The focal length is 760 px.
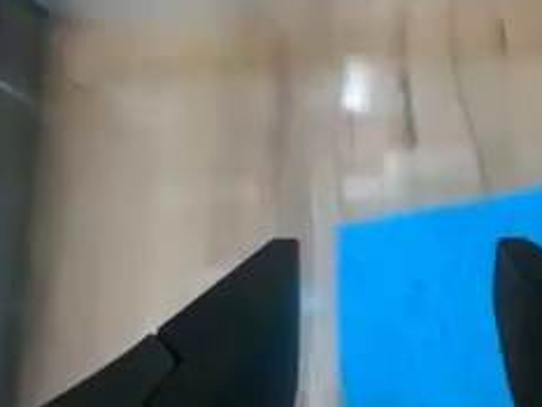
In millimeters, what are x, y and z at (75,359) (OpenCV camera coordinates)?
(-70, 56, 283)

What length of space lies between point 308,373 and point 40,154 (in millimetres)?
136

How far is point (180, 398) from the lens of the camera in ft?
0.209

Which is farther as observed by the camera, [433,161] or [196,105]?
[196,105]

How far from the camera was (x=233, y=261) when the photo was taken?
27.4 centimetres

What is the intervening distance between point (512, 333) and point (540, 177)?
0.166 metres

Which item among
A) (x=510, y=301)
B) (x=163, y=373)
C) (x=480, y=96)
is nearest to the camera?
(x=163, y=373)

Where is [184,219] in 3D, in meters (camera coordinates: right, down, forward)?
(-0.031, 0.006, 0.282)

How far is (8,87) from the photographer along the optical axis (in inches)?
11.84

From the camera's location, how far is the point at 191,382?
0.067 meters

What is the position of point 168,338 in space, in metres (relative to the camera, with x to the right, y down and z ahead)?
(-0.010, 0.013, 0.076)

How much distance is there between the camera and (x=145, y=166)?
0.291 meters

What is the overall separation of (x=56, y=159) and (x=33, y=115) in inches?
0.82

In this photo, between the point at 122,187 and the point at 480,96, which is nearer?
the point at 480,96

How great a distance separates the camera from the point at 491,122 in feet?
0.845

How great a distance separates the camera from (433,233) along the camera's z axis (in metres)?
0.208

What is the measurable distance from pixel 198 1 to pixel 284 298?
231mm

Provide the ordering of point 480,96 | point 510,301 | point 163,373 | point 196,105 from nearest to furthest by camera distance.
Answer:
point 163,373
point 510,301
point 480,96
point 196,105

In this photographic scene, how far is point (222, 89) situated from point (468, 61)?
0.306 ft

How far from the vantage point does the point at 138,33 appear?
0.994 feet

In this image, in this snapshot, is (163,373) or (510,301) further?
(510,301)

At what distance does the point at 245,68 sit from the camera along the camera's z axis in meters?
0.288
